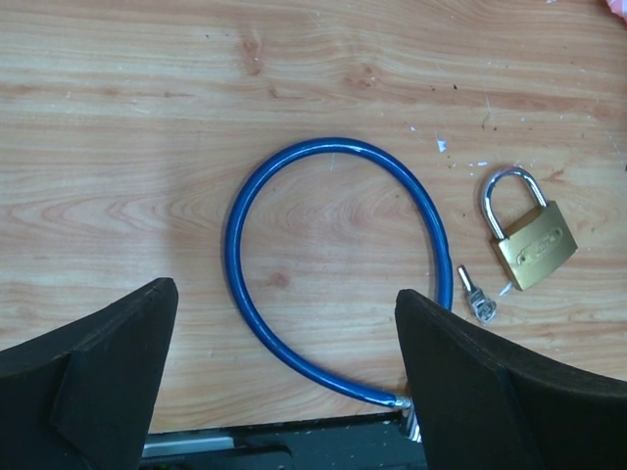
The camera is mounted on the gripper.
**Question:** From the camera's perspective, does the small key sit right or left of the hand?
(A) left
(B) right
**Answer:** B

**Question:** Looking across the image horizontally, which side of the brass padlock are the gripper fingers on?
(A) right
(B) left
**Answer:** B

